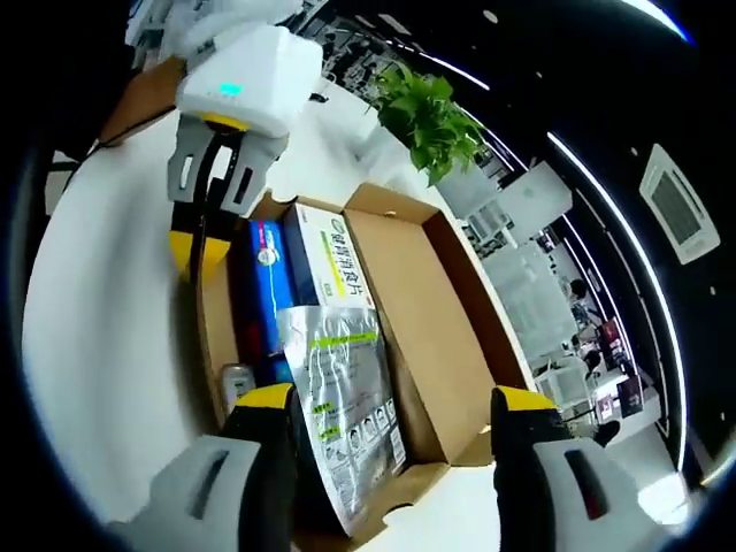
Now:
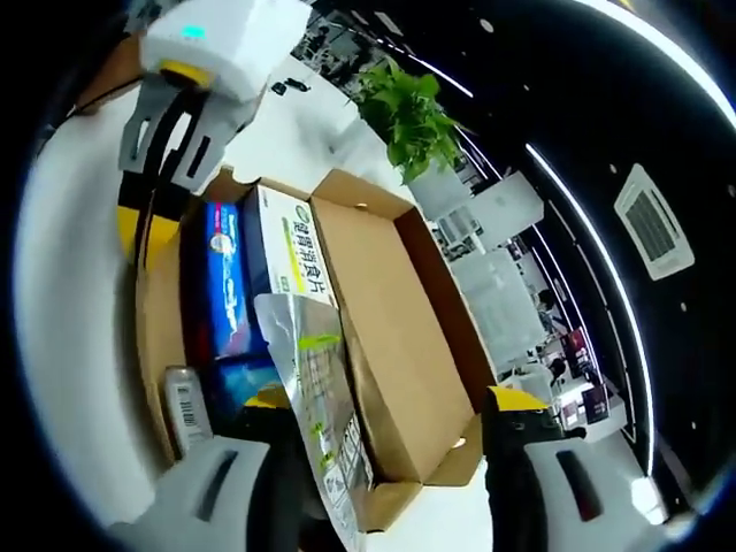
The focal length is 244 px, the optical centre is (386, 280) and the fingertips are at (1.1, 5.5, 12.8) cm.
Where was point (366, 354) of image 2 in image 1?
[401, 349]
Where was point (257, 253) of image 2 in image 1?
[300, 263]
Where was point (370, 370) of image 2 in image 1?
[406, 363]
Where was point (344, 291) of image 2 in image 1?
[380, 293]
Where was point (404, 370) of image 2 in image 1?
[436, 363]
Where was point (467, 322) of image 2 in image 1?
[495, 320]
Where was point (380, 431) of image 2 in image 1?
[413, 417]
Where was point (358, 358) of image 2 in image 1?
[395, 352]
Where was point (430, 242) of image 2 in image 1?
[457, 243]
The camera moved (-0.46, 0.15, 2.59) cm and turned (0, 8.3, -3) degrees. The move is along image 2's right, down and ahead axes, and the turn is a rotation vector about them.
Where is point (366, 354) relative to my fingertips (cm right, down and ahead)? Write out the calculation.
In image 1: (401, 349)
Lens distortion: small
Corrected for the turn = (401, 349) rotated by (0, -8.3, 3) degrees = (362, 349)
Shift in y = 349 - 354 = -5 px, too small to triangulate
Depth by eye ≈ 18.2 cm
Right of the camera ≈ -1.6 cm
Down from the camera ≈ 5.8 cm
From the fingertips = (right, down, depth) - fingertips = (-1.6, 5.8, 18.2) - (1.1, 5.5, 12.8) = (-2.7, 0.3, 5.4) cm
Would closing now pinch that exact spot? no
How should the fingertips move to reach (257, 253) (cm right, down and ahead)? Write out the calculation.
In image 1: (300, 263)
Lens distortion: small
Corrected for the turn = (300, 263) rotated by (0, -8.3, 3) degrees = (259, 256)
Shift in y = 256 - 253 = 3 px, too small to triangulate
Depth by eye ≈ 16.1 cm
Right of the camera ≈ -9.6 cm
Down from the camera ≈ -2.0 cm
From the fingertips = (right, down, depth) - fingertips = (-9.6, -2.0, 16.1) - (1.1, 5.5, 12.8) = (-10.7, -7.5, 3.3) cm
Would closing now pinch that exact spot? no
